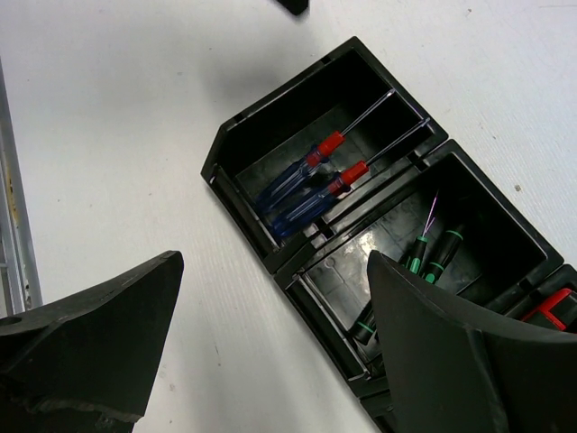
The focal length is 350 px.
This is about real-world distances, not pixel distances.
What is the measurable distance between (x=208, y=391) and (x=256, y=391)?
0.144 feet

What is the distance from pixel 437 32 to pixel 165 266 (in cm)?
39.8

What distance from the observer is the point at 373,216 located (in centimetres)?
32.5

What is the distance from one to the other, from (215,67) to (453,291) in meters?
0.342

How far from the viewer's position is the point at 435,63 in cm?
37.6

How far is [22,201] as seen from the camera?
0.380 m

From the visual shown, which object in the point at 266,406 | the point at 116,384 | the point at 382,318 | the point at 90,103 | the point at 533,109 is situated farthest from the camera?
the point at 90,103

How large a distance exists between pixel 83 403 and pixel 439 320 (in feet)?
0.275

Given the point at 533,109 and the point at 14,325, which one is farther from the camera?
the point at 533,109

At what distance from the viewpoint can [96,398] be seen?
0.085m

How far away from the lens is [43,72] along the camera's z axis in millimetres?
416

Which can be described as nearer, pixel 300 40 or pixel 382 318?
pixel 382 318

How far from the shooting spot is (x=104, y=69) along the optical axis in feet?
1.344

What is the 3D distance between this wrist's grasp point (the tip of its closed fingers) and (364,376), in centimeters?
17.1

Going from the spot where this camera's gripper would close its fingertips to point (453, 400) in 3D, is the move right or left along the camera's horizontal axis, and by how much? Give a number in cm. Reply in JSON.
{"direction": "right", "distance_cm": 4.1}

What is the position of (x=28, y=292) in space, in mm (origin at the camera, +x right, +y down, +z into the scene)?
(-266, 73, 357)

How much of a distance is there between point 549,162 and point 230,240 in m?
0.322

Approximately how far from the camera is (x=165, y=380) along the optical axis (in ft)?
1.066

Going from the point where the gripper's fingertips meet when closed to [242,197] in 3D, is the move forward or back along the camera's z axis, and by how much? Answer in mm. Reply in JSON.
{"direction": "forward", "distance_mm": 165}

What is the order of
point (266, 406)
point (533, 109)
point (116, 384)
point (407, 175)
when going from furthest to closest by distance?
point (533, 109) → point (266, 406) → point (407, 175) → point (116, 384)

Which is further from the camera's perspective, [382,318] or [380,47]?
[380,47]

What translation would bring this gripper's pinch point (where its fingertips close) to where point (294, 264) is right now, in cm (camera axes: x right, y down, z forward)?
(1.1, 1.8, 13.3)

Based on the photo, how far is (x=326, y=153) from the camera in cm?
31.1

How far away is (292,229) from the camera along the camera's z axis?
328 mm

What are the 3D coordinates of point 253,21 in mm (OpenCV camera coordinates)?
(-41, -233, 407)

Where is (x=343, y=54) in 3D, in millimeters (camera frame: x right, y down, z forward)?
(47, -142, 297)

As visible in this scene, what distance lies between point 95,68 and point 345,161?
0.314m
